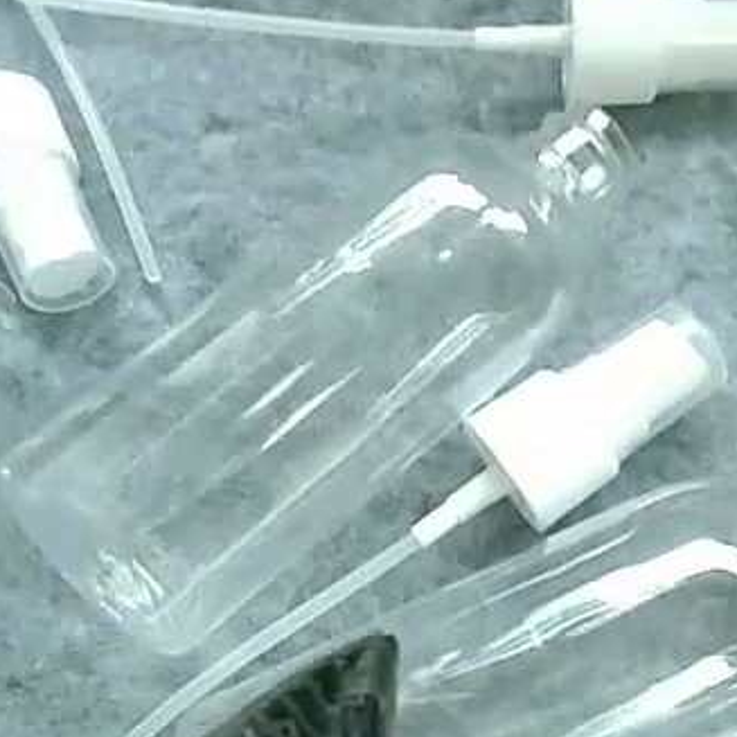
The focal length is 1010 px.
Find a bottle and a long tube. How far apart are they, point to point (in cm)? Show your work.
Bottle: pixel (228, 449), depth ≈ 18.6 cm
Long tube: pixel (145, 249), depth ≈ 19.7 cm
Gap across the image ≈ 4.3 cm
Depth gap = 19.7 - 18.6 = 1.1 cm
Distance = √(gap across the image² + depth gap²) = √(4.3² + 1.1²) = 4.4 cm
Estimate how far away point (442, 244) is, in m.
0.19
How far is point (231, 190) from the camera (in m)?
0.20
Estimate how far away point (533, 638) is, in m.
0.17
